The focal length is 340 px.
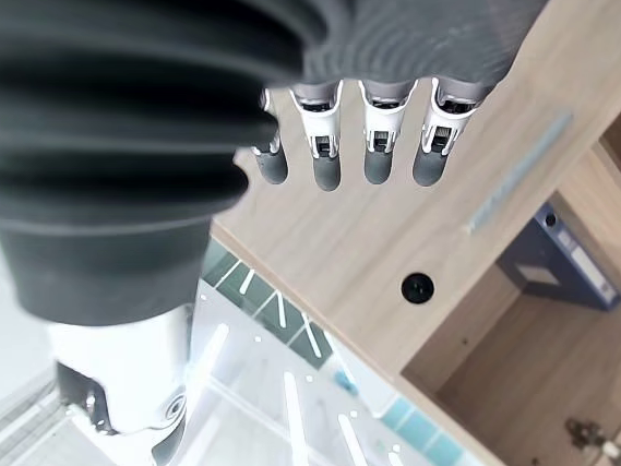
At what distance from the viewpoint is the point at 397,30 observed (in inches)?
2.71

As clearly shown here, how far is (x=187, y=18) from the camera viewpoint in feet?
0.158

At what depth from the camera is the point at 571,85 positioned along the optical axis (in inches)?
16.84

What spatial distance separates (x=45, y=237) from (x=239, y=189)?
44 millimetres

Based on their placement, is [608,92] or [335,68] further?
[608,92]

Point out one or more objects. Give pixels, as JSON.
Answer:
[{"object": "blue folder", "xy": [560, 261]}]

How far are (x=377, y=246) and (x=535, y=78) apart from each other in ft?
0.903

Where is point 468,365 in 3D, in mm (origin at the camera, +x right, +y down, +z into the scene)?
(355, 297, 762)

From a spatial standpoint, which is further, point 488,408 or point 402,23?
point 488,408

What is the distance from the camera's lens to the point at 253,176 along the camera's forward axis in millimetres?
364

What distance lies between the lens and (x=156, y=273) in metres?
0.091

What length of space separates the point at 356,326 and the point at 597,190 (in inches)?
16.34

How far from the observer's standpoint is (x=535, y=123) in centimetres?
42.1

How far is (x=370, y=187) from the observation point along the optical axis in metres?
0.389

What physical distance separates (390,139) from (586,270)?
24.72 inches

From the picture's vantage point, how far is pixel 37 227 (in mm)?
65

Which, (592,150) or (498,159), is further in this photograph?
(592,150)

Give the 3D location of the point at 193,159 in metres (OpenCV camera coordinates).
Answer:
(-0.025, -0.016, 0.075)
